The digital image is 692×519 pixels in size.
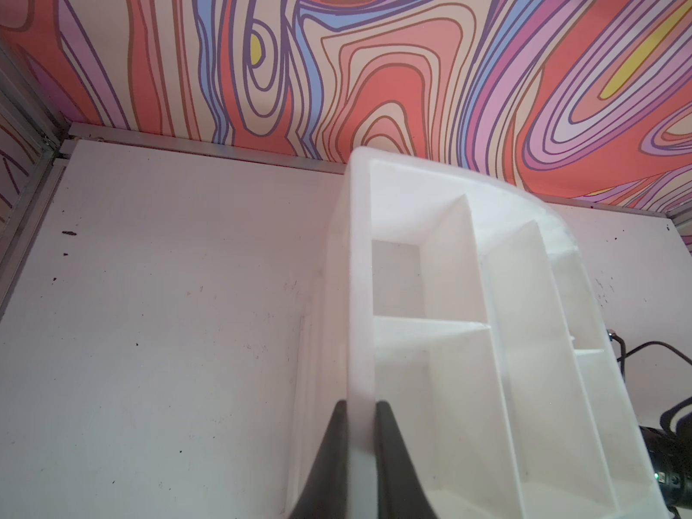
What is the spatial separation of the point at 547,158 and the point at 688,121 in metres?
0.207

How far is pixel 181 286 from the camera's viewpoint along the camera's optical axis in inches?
13.55

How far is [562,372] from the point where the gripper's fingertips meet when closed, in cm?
11.3

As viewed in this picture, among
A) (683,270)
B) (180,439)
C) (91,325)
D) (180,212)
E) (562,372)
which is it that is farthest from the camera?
(683,270)

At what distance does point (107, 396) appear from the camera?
0.292m

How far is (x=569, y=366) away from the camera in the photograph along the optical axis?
13.9cm

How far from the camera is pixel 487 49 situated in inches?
13.52

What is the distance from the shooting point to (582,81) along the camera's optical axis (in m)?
0.380

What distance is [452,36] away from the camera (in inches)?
13.08

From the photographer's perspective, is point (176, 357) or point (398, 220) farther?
point (176, 357)

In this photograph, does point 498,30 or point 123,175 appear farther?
point 123,175

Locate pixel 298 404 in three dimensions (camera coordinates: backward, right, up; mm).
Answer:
(-317, -50, -145)

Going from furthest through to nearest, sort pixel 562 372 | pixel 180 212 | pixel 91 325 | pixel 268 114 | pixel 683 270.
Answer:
pixel 683 270, pixel 268 114, pixel 180 212, pixel 91 325, pixel 562 372

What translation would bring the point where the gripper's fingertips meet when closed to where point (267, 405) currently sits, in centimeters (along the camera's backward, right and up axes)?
(-22.0, -8.8, -9.6)

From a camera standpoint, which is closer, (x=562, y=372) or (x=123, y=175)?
(x=562, y=372)

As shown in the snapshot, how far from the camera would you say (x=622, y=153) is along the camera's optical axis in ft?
1.617

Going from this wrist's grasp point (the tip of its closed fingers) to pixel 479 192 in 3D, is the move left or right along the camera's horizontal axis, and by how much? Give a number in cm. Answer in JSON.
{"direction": "right", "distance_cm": 6.2}

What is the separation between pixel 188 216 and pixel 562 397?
1.333 ft

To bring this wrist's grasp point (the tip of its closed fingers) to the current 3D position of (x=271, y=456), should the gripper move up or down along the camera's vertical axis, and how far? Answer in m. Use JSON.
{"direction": "down", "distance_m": 0.137}

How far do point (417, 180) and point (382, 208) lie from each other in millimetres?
22

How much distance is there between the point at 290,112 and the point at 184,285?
0.255 meters

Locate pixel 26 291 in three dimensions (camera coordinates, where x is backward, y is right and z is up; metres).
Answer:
(-0.311, -0.323, -0.030)

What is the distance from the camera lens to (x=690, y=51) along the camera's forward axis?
34.6cm

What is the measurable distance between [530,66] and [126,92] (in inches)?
20.47

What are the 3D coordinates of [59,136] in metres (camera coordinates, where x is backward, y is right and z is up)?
(-0.402, -0.380, 0.153)

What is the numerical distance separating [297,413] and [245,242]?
0.663 feet

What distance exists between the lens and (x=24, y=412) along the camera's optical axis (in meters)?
0.275
